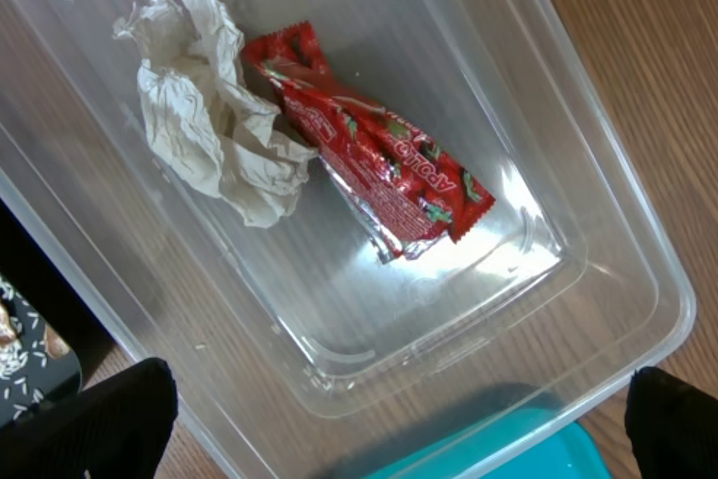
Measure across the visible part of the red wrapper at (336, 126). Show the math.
Real size ≈ 12.9 cm
Opposite edges: (252, 42), (444, 234)
Size in the image = √((444 − 252)² + (234 − 42)²) = 272 px
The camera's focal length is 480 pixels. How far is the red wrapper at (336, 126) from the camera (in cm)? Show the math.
Depth = focal length × real size ÷ size in the image = 480 × 12.9 ÷ 272 = 22.8 cm
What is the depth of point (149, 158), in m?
0.259
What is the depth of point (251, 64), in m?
0.233
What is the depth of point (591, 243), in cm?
28.2
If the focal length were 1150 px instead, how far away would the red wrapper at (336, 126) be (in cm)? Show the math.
Depth = focal length × real size ÷ size in the image = 1150 × 12.9 ÷ 272 = 54.5 cm
